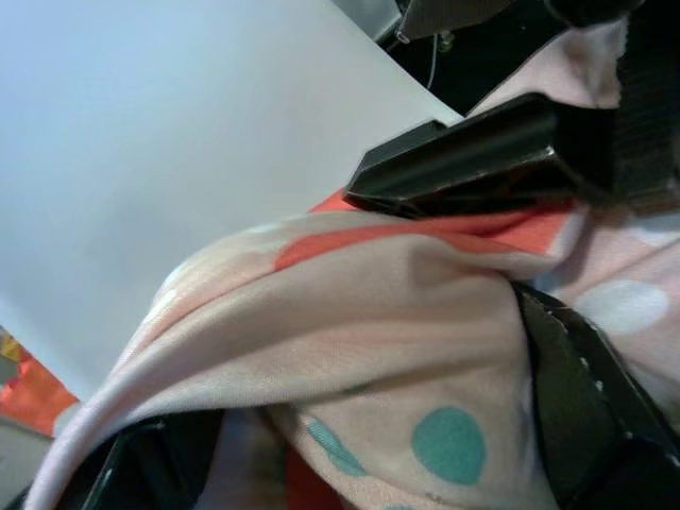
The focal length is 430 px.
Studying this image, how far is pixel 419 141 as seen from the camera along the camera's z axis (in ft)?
0.315

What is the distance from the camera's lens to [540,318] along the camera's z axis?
8.9cm

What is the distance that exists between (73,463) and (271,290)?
0.121ft

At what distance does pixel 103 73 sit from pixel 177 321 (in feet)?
0.922

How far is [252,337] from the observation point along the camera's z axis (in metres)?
0.070

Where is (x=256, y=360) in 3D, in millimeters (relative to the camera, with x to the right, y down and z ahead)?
(-14, 17, 70)

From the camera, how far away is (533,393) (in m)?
0.086

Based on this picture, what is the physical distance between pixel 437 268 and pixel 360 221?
0.019 meters

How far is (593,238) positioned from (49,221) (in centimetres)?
33.2

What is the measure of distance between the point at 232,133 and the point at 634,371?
0.305 meters

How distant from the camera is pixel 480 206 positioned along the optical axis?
95 millimetres

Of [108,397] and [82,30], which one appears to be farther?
[82,30]

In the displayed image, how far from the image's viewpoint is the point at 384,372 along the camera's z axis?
0.235 feet

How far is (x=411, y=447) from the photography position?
0.073 metres

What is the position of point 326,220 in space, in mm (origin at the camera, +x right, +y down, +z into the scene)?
(-3, -7, 93)

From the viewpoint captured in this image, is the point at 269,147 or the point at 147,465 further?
the point at 269,147

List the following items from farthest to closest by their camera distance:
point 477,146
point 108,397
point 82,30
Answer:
point 82,30 → point 477,146 → point 108,397

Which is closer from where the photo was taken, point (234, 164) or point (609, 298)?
point (609, 298)

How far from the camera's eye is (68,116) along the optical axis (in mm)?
283

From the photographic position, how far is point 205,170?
1.092 ft

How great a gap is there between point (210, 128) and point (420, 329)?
290mm

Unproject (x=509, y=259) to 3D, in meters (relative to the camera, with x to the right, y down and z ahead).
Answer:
(0.036, 0.002, 0.094)

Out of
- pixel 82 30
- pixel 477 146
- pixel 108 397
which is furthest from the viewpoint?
pixel 82 30
